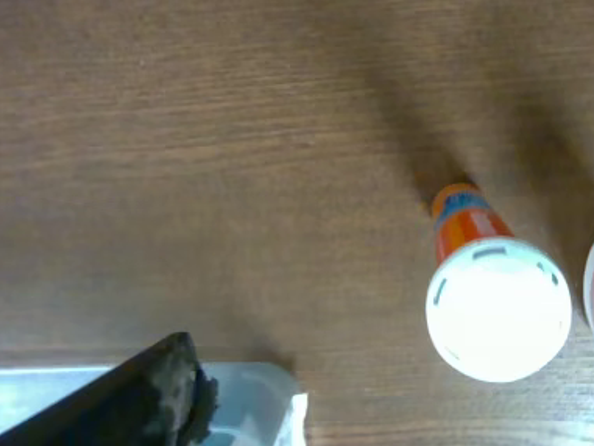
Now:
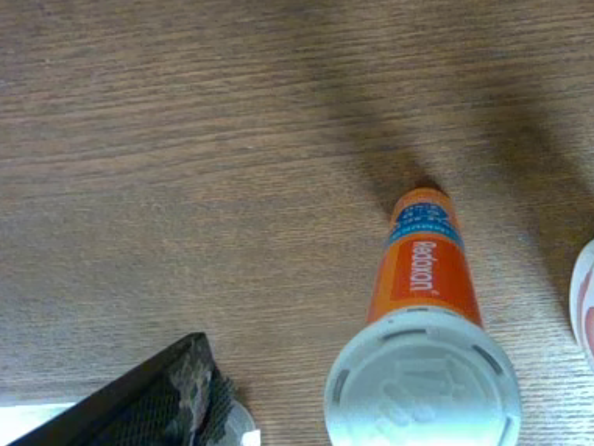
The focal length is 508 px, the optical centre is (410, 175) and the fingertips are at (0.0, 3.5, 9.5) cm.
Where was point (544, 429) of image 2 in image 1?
[558, 404]
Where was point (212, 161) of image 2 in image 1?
[277, 154]
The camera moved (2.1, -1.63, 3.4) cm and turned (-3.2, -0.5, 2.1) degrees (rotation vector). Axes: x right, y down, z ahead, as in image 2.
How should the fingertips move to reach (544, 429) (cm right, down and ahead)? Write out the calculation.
In image 1: (558, 404)
Lens distortion: small
Corrected for the turn = (558, 404) rotated by (3.2, 0.5, -2.1) degrees = (567, 366)
Disparity in y = 366 - 429 = -63 px
Pixels from centre = 366 - 175 = 191 px
Depth = (focal length × move down - pixels from centre × move ahead) / disparity = (508 × (-1.63) - 191 × 3.4) / (-63) = (-828.04 - 649.4) / (-63) = -1477.44 / (-63) = 23.5 cm
Right of the camera ≈ 6.3 cm
Down from the camera ≈ 11.9 cm
From the fingertips = (right, down, depth) - fingertips = (6.3, 11.9, 23.5) - (0.0, 3.5, 9.5) = (6.3, 8.4, 14.0) cm
Would the fingertips close on that exact spot? no
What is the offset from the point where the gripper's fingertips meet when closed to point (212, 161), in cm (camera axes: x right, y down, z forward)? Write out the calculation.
In image 1: (277, 154)
Lens distortion: small
Corrected for the turn = (277, 154) rotated by (3.2, 0.5, -2.1) degrees = (280, 130)
Disparity in x = 280 - 212 = 68 px
Pixels from centre = 280 - 410 = -130 px
Depth = (focal length × move right - pixels from centre × move ahead) / disparity = (508 × 2.1 - (-130) × 3.4) / 68 = (1066.8 - (-442)) / 68 = 1508.8 / 68 = 22.2 cm
Right of the camera = (x - centre x) × depth / focal length = (212 - 410) × 22.2 / 508 = -8.7 cm
Down from the camera = (y - centre y) × depth / focal length = (161 - 175) × 22.2 / 508 = -0.6 cm
From the fingertips = (right, down, depth) - fingertips = (-8.7, -0.6, 22.2) - (0.0, 3.5, 9.5) = (-8.7, -4.1, 12.7) cm
Would the fingertips close on that exact spot? no
